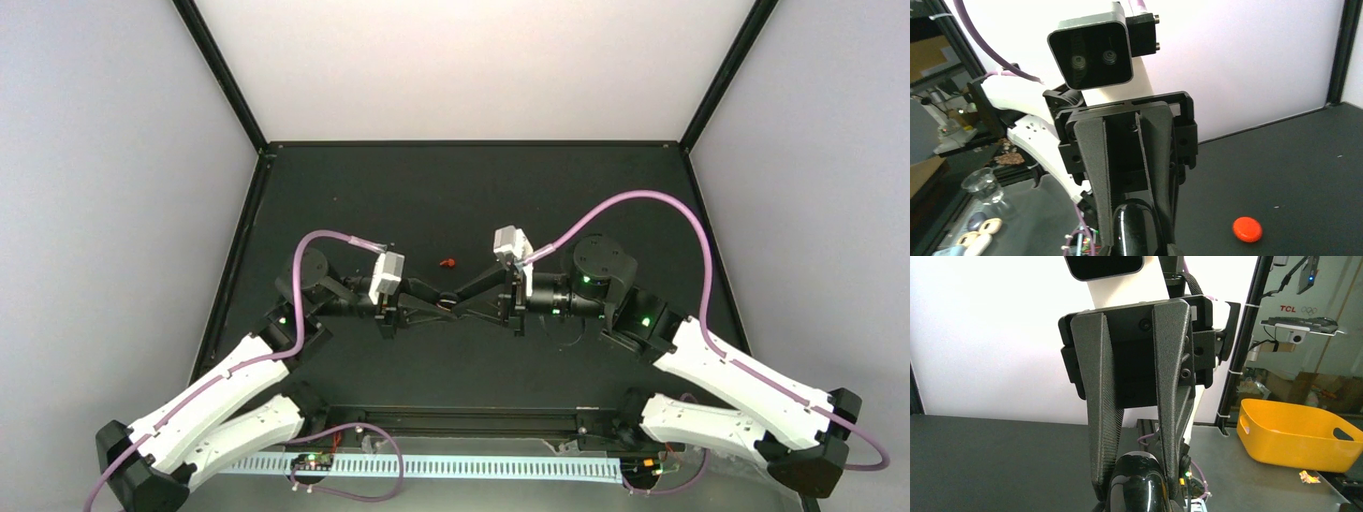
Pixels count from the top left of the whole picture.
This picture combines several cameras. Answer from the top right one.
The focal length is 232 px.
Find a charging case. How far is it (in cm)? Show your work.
Pixel: (1247, 229)
Endpoints: (1232, 229), (1261, 229)
Apparent size = 1261 − 1232 = 29 px
Real size ≈ 5.2 cm
Distance from the camera = focal length × real size ÷ apparent size = 232 × 5.2 ÷ 29 = 41.6 cm
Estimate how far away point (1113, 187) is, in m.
0.135
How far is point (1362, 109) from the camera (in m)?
0.657
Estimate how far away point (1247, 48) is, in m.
0.662
